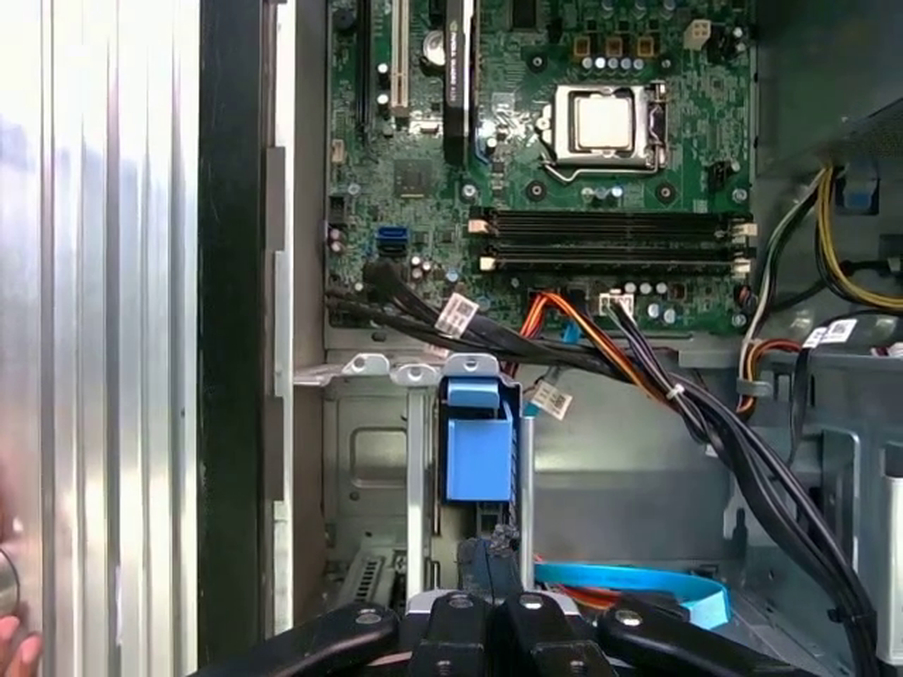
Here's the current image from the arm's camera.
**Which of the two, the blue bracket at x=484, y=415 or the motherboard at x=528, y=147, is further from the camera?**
The motherboard.

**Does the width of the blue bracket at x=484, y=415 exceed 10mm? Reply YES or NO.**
YES.

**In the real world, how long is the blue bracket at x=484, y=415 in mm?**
Around 40mm.

